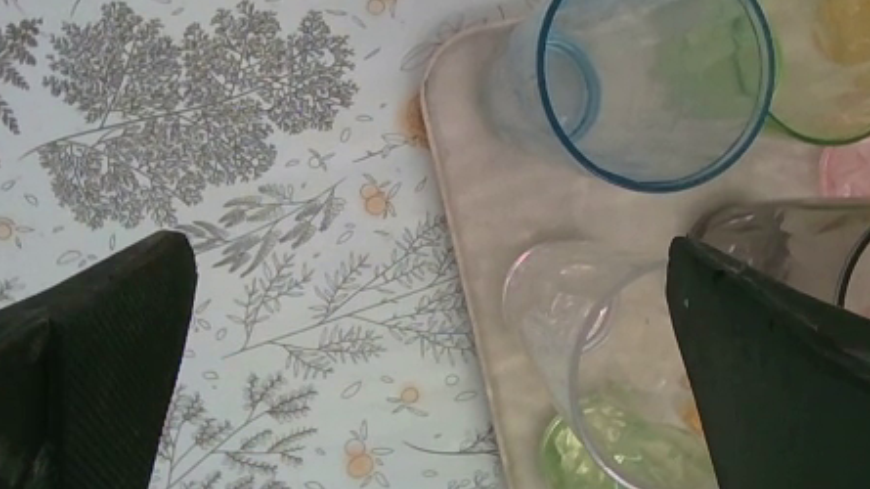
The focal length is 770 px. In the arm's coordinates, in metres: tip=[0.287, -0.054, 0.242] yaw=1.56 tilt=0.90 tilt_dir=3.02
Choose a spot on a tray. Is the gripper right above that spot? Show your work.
Tray: at (478, 153)
Going straight down, the gripper lands at: (365, 203)
Error right in the image ≈ 0.056 m
Error up in the image ≈ 0.025 m
Image right, in the arm's axes = (cos(yaw), sin(yaw)) = (cos(1.56), sin(1.56)) = (0.011, 1.000)
Image up, in the arm's axes = (-sin(yaw), cos(yaw)) = (-1.000, 0.011)
Move = error right × image right + error up × image up = 0.056 × (0.011, 1.000) + 0.025 × (-1.000, 0.011) = (-0.024, 0.056) m
Goal = tip + move = (0.287, -0.054) + (-0.024, 0.056) = (0.263, 0.002) m
Length of the move = √((-0.024)² + 0.056²) = 0.061 m
Lined up (within 0.02 m)? 0.061 ≥ 0.02, so no
